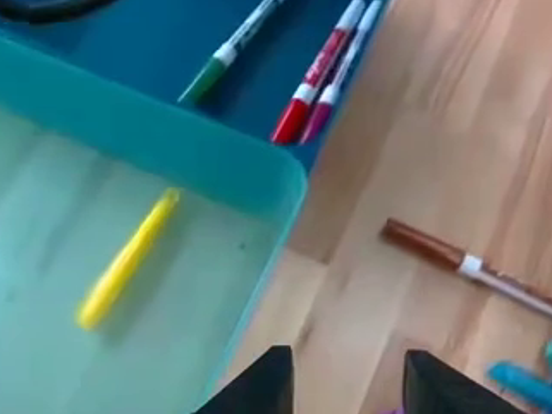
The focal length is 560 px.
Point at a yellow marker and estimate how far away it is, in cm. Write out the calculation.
Position in the image: (128, 261)
Endpoints: (83, 326), (175, 188)
Span in the image = √((175 - 83)² + (326 - 188)²) = 166 px
Real span ≈ 8.8 cm
Depth = focal length × real span / span in the image = 560 × 8.8 / 166 = 29.7 cm
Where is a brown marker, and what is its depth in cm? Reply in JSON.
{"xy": [494, 277], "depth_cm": 30.6}
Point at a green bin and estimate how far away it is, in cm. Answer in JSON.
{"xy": [12, 294], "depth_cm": 28.4}
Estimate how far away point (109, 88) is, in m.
0.254
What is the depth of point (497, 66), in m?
0.361
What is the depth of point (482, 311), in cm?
30.5
